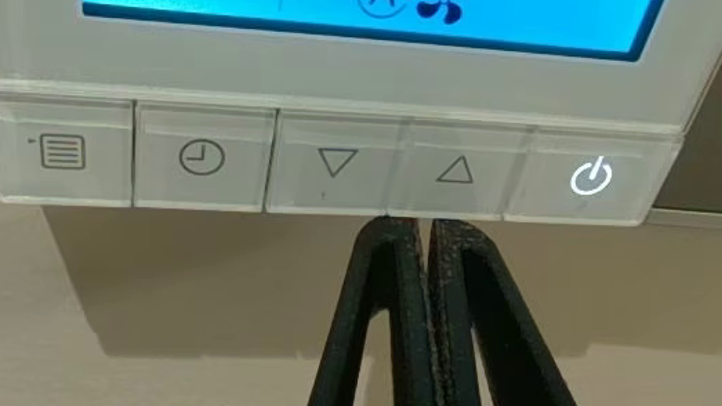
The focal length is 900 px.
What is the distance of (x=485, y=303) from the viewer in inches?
4.52

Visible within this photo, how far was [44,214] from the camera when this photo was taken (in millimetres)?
130

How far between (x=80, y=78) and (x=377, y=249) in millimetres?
43

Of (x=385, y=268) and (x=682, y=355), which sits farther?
(x=682, y=355)

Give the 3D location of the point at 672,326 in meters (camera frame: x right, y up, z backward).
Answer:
(0.059, -0.024, -0.169)

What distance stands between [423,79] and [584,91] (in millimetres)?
21

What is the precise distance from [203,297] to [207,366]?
1.6 cm

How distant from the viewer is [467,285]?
119mm

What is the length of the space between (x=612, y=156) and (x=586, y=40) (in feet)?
0.060

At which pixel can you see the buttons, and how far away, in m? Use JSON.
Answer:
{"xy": [336, 163], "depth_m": 0.114}

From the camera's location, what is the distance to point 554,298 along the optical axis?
15.9 cm

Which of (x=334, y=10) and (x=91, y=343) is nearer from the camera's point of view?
(x=334, y=10)

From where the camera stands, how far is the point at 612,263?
156mm

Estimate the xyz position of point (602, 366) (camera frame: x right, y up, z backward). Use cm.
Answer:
(4.7, -3.2, -17.3)

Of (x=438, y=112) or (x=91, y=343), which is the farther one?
(x=91, y=343)

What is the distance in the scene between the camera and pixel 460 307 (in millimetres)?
110

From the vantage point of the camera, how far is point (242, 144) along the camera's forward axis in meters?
0.111

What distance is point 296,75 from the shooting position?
0.107 meters
